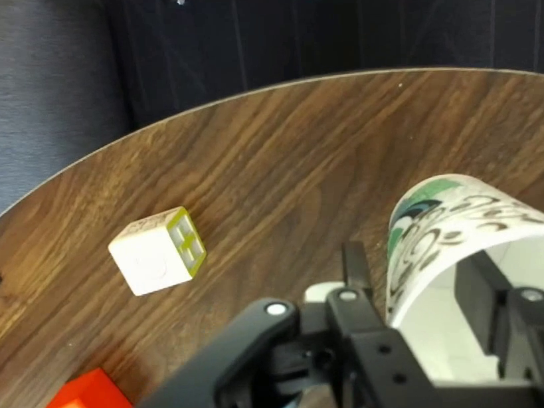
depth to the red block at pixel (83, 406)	272 mm.
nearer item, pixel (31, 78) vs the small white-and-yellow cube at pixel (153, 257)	The small white-and-yellow cube at pixel (153, 257).
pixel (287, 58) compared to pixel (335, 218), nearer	Pixel (335, 218).
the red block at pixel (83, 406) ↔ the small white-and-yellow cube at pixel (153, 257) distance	101 mm.
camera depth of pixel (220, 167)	247 mm.
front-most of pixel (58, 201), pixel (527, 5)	Pixel (58, 201).
